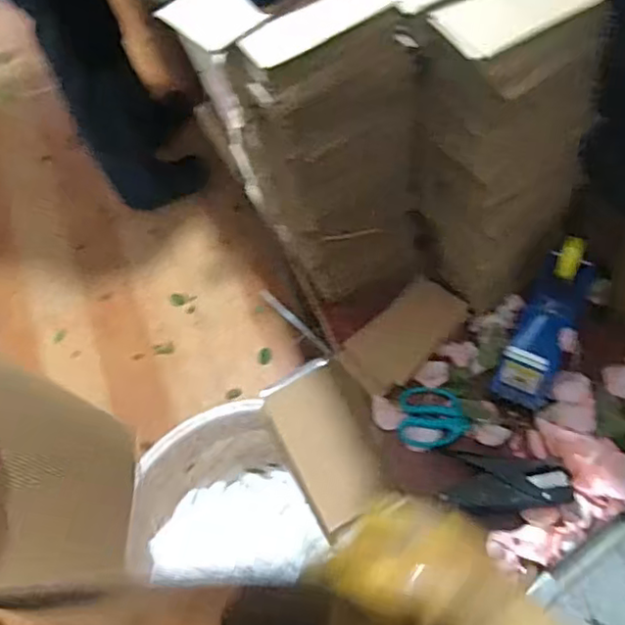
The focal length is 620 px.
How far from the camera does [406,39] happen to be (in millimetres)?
589

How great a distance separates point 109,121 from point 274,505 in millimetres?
1289

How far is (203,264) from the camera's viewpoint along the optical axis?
2.040 meters

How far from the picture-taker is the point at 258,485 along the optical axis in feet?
4.703

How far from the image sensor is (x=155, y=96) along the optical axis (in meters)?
2.037

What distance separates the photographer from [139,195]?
2.227 metres

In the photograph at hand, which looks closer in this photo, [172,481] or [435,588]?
[435,588]

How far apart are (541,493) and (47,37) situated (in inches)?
67.96

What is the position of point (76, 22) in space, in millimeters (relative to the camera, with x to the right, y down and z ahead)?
(-629, -781, 1709)

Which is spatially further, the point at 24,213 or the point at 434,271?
the point at 24,213

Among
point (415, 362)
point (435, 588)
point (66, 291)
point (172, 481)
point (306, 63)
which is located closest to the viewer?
point (435, 588)

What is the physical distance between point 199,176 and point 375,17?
1832 millimetres

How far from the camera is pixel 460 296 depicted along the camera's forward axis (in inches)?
32.22

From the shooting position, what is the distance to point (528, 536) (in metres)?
0.668

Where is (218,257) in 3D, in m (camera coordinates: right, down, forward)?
(-0.297, -0.179, 2.034)

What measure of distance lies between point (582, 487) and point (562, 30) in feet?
1.555

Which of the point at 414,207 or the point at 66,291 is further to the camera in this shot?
the point at 66,291

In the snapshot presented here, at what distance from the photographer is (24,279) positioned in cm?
212.0

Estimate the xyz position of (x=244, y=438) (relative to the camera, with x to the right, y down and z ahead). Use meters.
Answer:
(-0.154, 0.289, 1.468)

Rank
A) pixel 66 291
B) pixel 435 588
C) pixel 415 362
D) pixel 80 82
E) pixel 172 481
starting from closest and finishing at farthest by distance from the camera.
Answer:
pixel 435 588
pixel 415 362
pixel 172 481
pixel 80 82
pixel 66 291

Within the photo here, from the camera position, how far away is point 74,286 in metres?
2.147

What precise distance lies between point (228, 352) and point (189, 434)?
2.007 feet

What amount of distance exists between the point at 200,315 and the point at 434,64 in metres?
1.540
